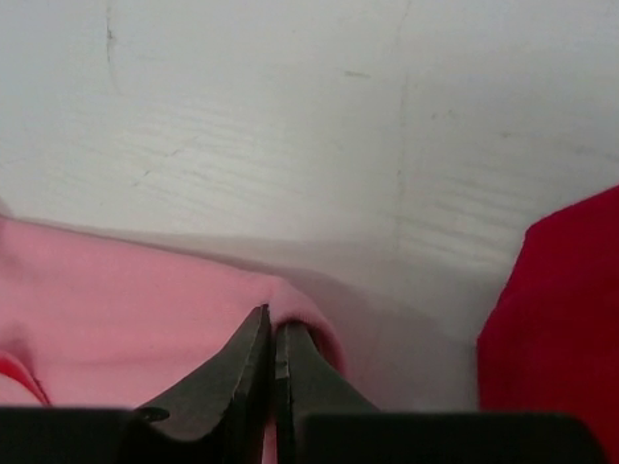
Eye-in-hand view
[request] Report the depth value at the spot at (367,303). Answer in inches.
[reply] 6.1 in
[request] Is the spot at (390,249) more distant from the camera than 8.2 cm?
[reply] yes
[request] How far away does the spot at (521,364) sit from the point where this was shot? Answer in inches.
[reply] 5.0 in
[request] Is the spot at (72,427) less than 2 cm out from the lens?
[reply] no
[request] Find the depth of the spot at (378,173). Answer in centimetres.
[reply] 15.3 cm
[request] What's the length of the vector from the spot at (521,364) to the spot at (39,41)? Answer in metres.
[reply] 0.221 m
